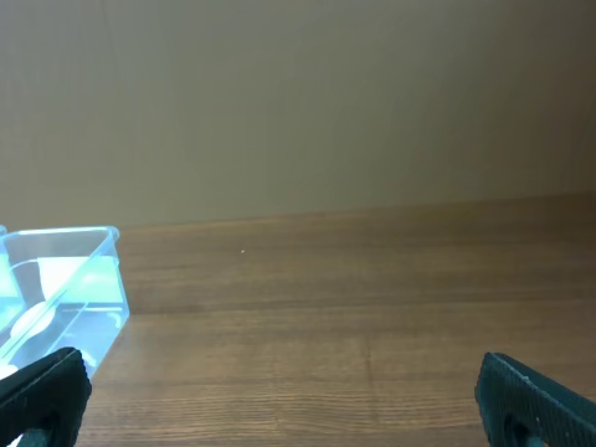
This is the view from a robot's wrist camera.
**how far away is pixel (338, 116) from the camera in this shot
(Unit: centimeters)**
55.7 cm

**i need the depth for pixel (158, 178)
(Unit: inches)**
23.3 in

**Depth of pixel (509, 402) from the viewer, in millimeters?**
84 mm

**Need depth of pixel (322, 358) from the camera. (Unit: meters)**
0.353 m

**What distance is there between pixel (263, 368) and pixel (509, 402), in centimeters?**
28.6 cm

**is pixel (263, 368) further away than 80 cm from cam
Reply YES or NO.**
NO

